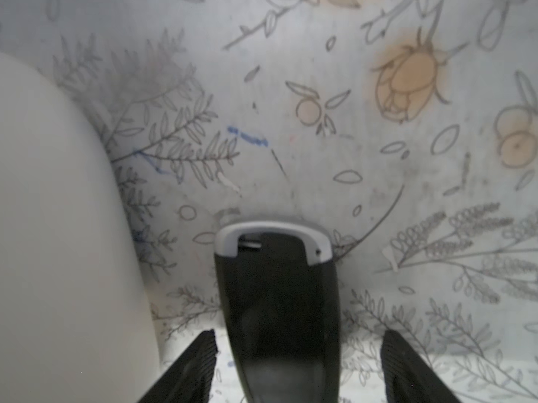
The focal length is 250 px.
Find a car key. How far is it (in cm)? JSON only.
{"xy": [276, 318], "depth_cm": 8.2}
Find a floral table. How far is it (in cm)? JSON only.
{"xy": [446, 172], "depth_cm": 7.9}
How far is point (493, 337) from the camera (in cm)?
9.3
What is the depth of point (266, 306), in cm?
8.2
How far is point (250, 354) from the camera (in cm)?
8.7
